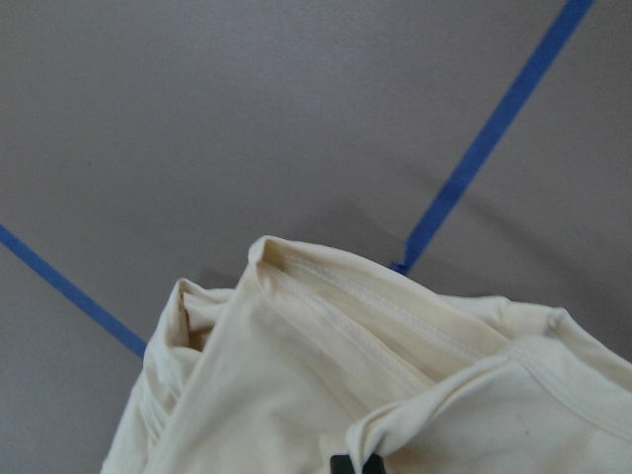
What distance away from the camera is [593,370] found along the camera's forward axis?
0.186m

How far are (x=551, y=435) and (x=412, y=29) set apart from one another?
19.4cm

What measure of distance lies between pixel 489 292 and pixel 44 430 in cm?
29.2

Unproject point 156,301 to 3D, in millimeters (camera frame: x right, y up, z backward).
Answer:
(-96, -39, -272)

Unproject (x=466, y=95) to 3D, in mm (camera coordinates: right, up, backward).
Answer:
(72, 68, -221)

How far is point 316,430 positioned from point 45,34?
0.945 feet

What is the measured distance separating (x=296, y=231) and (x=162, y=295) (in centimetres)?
9.3

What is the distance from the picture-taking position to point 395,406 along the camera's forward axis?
17.5cm

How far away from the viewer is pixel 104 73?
27.7 centimetres

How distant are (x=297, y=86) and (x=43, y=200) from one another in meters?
0.182

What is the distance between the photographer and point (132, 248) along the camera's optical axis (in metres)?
0.276

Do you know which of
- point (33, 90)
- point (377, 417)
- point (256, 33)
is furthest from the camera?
point (33, 90)

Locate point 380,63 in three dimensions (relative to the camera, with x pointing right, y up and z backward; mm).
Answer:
(32, 86, -229)

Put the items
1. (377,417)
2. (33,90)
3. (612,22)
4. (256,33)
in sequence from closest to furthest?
1. (377,417)
2. (612,22)
3. (256,33)
4. (33,90)

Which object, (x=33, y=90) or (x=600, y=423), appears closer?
(x=600, y=423)

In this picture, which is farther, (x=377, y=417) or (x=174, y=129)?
(x=174, y=129)

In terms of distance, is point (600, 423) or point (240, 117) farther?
point (240, 117)

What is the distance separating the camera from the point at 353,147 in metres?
0.231

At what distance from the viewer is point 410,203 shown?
0.227 meters

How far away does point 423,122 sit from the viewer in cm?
22.5

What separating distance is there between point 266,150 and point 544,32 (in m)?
0.147

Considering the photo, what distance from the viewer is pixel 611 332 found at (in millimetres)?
210

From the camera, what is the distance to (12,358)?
0.999 ft
